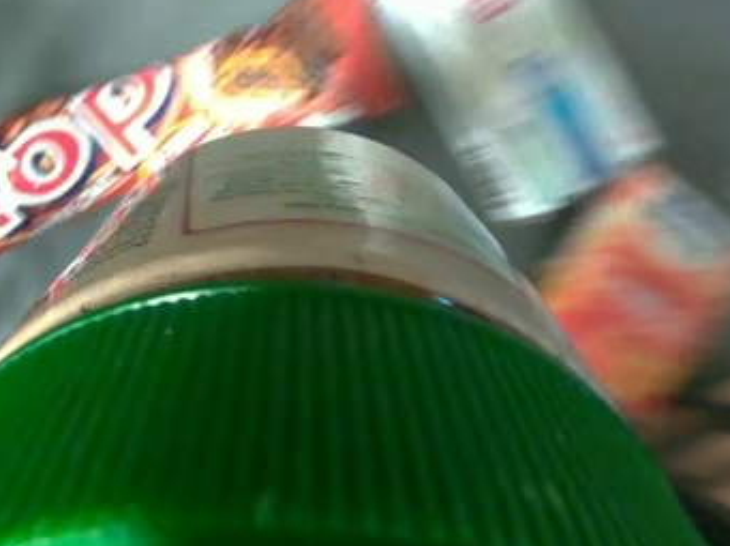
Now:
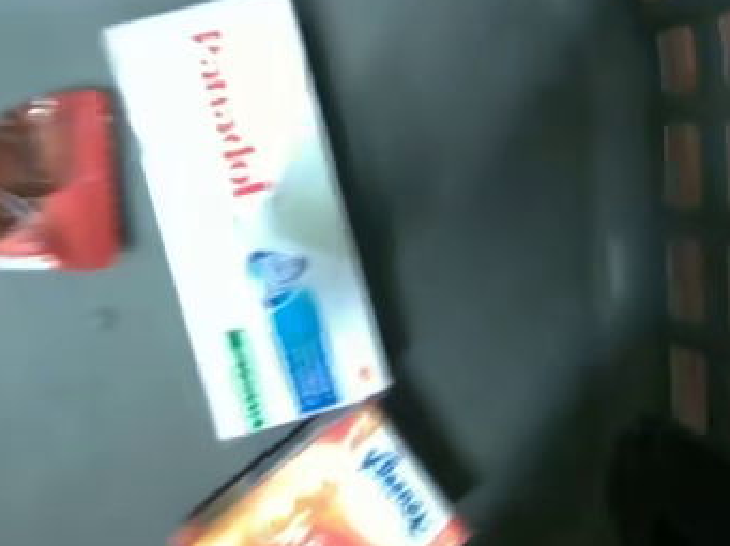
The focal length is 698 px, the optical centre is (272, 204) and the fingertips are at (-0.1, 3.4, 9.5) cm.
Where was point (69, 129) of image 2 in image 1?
[346, 1]
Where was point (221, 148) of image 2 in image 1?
out of view
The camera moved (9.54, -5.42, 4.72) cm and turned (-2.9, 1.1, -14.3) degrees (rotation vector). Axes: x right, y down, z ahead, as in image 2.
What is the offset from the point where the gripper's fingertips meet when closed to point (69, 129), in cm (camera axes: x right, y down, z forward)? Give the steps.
In image 1: (346, 1)
Lens distortion: small
Corrected for the turn = (346, 1) rotated by (2.9, -1.1, 14.3) degrees = (386, -14)
Disparity in x = 386 - 69 = 317 px
Pixels from centre = 386 - 272 = 114 px
Depth = (focal length * move right - pixels from centre * move ahead) / disparity = (698 * 9.54 - 114 * 4.72) / 317 = (6658.92 - 538.08) / 317 = 6120.84 / 317 = 19.3 cm
Right of the camera = (x - centre x) * depth / focal length = (69 - 272) * 19.3 / 698 = -5.6 cm
Down from the camera = (y - centre y) * depth / focal length = (129 - 204) * 19.3 / 698 = -2.1 cm
From the fingertips = (right, down, depth) - fingertips = (-5.6, -2.1, 19.3) - (-0.1, 3.4, 9.5) = (-5.5, -5.5, 9.8) cm
Is that point where the fingertips would close? no
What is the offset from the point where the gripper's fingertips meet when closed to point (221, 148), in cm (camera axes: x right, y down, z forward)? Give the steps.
In image 1: out of view, so can't triangulate
Estimated depth ~ 19.5 cm
Right of the camera = (x - centre x) * depth / focal length = (221 - 272) * 19.5 / 698 = -1.4 cm
Down from the camera = (y - centre y) * depth / focal length = (148 - 204) * 19.5 / 698 = -1.6 cm
From the fingertips = (right, down, depth) - fingertips = (-1.4, -1.6, 19.5) - (-0.1, 3.4, 9.5) = (-1.3, -5.0, 10.0) cm
Is that point where the fingertips would close? no
